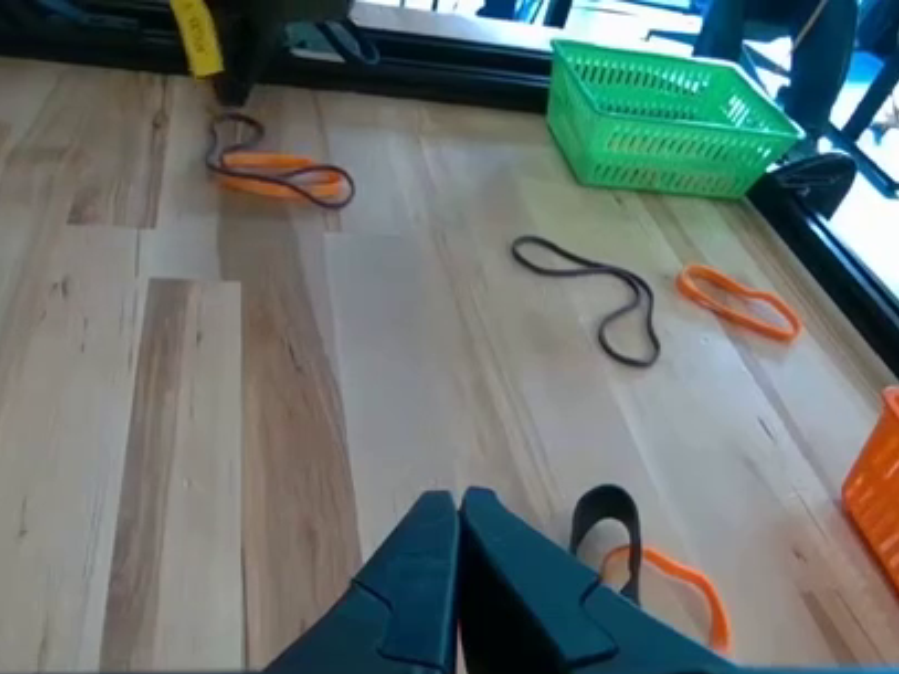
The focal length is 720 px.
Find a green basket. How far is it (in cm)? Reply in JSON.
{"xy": [663, 122], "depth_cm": 44.7}
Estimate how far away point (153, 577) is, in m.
0.245
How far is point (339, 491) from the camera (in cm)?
28.3
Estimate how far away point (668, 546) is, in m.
0.293
